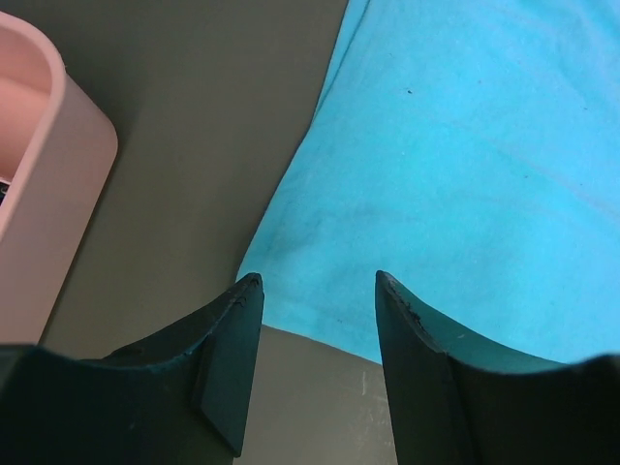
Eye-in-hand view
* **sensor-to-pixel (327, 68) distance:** 25 cm
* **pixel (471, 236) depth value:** 25 cm
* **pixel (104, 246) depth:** 23 cm
